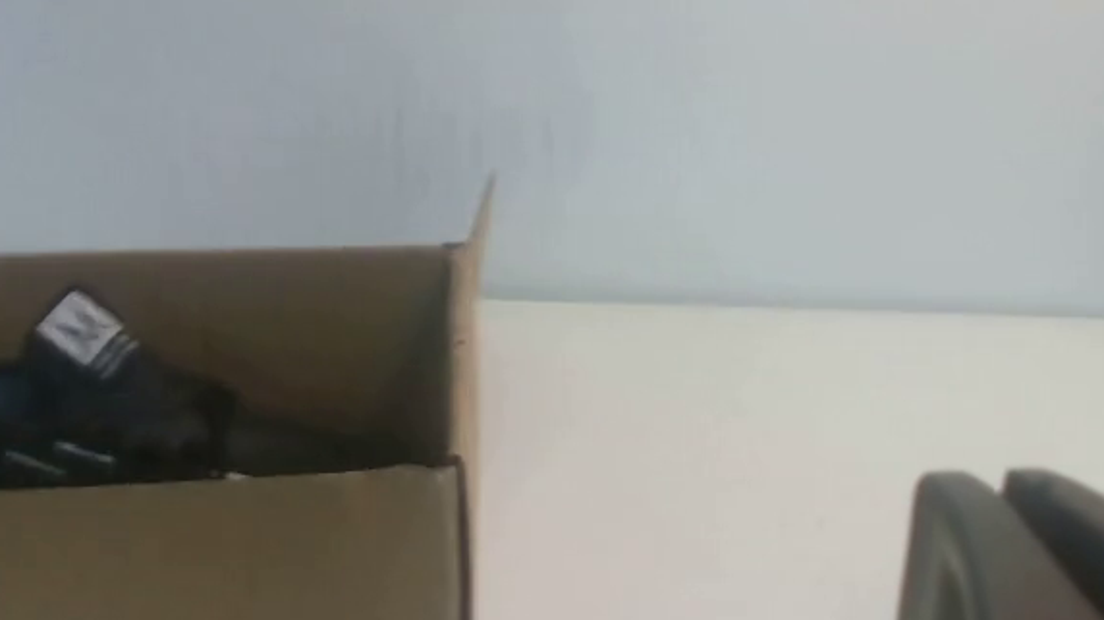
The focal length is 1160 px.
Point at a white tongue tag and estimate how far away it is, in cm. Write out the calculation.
Location: (83, 331)
Endpoints: (55, 309), (122, 360)
Span in the image = √((122 − 55)² + (360 − 309)²) = 84 px
Physical span ≈ 3.7 cm
Depth = focal length × physical span / span in the image = 1160 × 3.7 / 84 = 51.1 cm
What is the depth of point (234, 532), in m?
0.383
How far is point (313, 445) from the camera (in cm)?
53.4
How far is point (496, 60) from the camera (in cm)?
74.2
